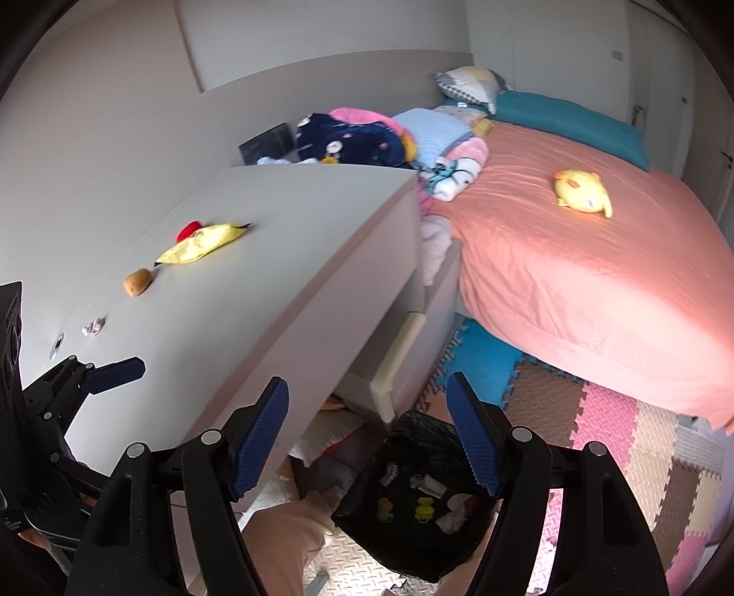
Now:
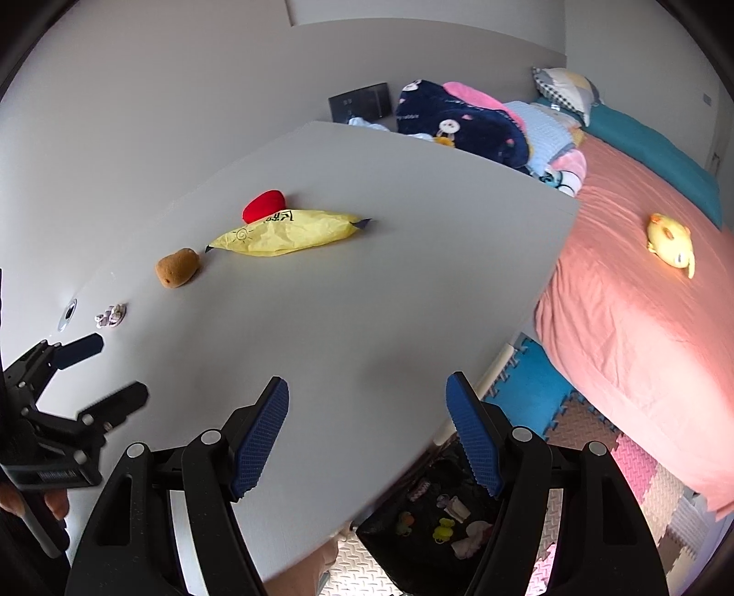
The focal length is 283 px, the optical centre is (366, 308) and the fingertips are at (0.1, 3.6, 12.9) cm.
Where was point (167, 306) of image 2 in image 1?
[134, 311]
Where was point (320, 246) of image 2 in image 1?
[220, 247]
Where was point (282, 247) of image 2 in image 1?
[199, 253]
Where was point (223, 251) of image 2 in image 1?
[165, 264]
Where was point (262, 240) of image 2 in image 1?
[187, 251]
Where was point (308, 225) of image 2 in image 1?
[211, 235]
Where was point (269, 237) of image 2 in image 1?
[191, 248]
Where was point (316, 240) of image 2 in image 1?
[217, 243]
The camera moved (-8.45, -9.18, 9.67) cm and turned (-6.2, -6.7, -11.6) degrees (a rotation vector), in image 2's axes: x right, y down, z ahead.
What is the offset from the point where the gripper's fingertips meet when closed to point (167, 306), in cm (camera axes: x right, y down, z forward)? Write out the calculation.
Match in image 1: (134, 311)
Lens distortion: too large to triangulate
Estimated depth ≈ 21.7 cm
Right of the camera ≈ -18.8 cm
Down from the camera ≈ -0.2 cm
Offset = (right, down, depth) - fingertips = (-18.8, -0.2, 21.7) - (0.1, 3.6, 12.9) = (-18.9, -3.8, 8.8) cm
Between the fingers? no
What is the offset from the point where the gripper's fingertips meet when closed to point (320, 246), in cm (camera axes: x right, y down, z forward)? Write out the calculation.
Match in image 1: (220, 247)
Lens distortion: too large to triangulate
Estimated depth ≈ 22.7 cm
Right of the camera ≈ -3.8 cm
Down from the camera ≈ -5.1 cm
Offset = (right, down, depth) - fingertips = (-3.8, -5.1, 22.7) - (0.1, 3.6, 12.9) = (-3.9, -8.7, 9.8) cm
Between the fingers? no
